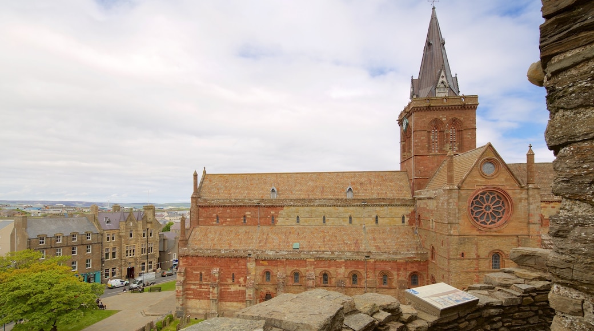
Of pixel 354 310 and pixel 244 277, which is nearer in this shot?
pixel 354 310

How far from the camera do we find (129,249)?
58625 mm

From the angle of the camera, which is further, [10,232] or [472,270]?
[10,232]

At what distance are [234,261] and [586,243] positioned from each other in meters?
30.8

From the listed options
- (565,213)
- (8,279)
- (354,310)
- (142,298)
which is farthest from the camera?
(142,298)

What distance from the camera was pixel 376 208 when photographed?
33.8 meters

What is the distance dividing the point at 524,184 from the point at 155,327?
35.6 meters

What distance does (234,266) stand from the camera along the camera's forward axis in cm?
3212

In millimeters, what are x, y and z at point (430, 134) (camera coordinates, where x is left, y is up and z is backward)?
(-14189, 3312, -33812)

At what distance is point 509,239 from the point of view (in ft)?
84.0

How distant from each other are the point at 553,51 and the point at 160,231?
80917 mm

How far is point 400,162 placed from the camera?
39.1 meters

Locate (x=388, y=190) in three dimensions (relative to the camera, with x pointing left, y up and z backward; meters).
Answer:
(-9.93, -2.77, -34.66)

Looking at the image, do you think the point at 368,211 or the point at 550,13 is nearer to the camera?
the point at 550,13

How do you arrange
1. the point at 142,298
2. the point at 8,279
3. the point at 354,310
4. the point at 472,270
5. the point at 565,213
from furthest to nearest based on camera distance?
the point at 142,298
the point at 8,279
the point at 472,270
the point at 354,310
the point at 565,213

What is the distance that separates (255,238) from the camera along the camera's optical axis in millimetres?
33656

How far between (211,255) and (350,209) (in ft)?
50.0

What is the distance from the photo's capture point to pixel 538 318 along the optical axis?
9422 millimetres

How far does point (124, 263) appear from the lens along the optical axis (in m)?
57.2

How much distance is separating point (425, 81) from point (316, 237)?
21.0m

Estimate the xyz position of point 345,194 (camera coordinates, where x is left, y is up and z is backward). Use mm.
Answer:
(-5305, -3233, -34938)

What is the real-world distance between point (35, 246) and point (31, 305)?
2687cm

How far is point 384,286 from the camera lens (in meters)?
30.1
